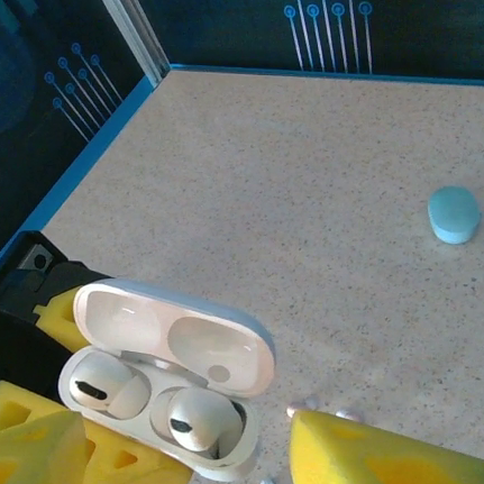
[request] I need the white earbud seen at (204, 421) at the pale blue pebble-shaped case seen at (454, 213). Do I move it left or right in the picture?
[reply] Right.
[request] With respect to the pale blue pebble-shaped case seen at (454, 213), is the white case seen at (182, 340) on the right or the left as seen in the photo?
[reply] Left.
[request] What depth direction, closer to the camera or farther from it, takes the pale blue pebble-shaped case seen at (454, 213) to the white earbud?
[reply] Closer.
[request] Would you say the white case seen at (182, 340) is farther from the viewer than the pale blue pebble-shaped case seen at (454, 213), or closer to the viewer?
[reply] Closer.
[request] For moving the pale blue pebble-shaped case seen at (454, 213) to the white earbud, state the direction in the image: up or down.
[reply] Down.
